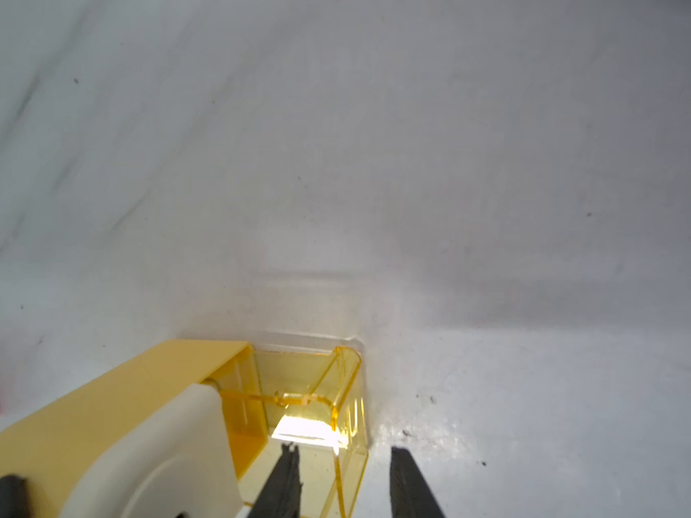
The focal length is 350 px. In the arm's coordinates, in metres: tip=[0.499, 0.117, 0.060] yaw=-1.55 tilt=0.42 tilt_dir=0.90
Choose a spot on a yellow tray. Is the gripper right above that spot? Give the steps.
Yellow tray: pixel (343, 377)
Going straight down, the gripper lands at: (380, 395)
Error right in the image ≈ -0.015 m
Error up in the image ≈ 0.005 m
Image right, in the arm's axes = (cos(yaw), sin(yaw)) = (cos(-1.55), sin(-1.55)) = (0.021, -1.000)
Image up, in the arm's axes = (-sin(yaw), cos(yaw)) = (1.000, 0.021)
Move = error right × image right + error up × image up = -0.015 × (0.021, -1.000) + 0.005 × (1.000, 0.021) = (0.005, 0.015) m
Target = tip + move = (0.499, 0.117) + (0.005, 0.015) = (0.504, 0.132) m
Length of the move = √(0.005² + 0.015²) = 0.016 m
Lined up (within 0.02 m)? 0.016 < 0.02, so yes
